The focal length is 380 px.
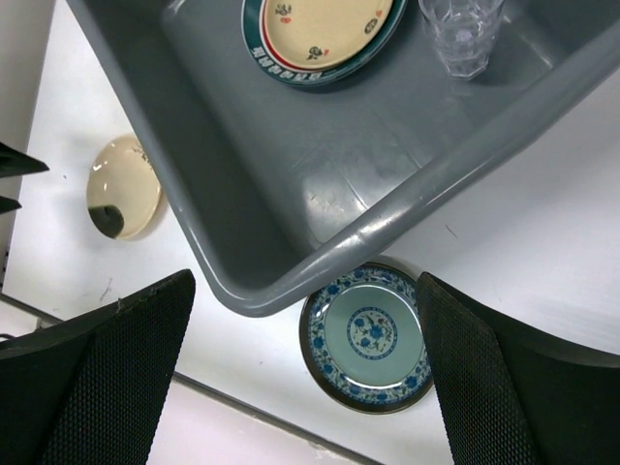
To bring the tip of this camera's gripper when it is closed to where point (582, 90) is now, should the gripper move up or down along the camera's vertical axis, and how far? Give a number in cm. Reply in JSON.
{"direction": "up", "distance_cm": 9.7}

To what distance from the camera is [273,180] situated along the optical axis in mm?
452

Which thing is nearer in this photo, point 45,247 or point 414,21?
point 414,21

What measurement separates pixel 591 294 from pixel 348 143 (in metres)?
0.269

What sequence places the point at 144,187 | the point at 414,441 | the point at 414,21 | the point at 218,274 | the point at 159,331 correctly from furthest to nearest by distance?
the point at 144,187 > the point at 414,21 > the point at 414,441 > the point at 218,274 > the point at 159,331

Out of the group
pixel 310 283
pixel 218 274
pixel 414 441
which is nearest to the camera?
pixel 310 283

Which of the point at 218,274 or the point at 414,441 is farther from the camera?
the point at 414,441

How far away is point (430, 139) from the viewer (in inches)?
15.05

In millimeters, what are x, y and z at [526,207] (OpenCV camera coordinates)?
(191, -20, 347)

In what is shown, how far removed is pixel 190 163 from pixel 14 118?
573 mm

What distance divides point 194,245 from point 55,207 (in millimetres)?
458

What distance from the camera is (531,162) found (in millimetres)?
348

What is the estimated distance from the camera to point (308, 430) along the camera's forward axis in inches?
16.39

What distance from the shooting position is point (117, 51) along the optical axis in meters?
0.399

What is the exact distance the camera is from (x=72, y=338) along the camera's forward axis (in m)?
0.081

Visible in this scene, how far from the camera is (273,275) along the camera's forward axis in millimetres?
343

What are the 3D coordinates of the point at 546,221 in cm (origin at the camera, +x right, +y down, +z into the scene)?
(20.6, -0.8, 34.0)

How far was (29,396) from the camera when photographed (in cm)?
6.5

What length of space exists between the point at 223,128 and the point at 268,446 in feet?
1.255

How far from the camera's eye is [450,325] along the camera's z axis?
108mm

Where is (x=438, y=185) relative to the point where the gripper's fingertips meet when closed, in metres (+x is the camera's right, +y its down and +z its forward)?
(0.079, -0.046, 0.084)

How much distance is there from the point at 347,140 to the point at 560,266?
24.0 cm

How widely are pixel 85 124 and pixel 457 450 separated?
2.289ft

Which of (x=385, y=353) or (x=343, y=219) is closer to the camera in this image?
(x=385, y=353)

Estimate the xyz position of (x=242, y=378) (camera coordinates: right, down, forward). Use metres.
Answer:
(-0.092, 0.179, 0.456)

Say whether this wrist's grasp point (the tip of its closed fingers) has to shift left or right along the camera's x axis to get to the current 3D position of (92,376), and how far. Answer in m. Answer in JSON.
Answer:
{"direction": "left", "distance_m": 0.044}

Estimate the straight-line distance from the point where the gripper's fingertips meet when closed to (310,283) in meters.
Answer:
0.120
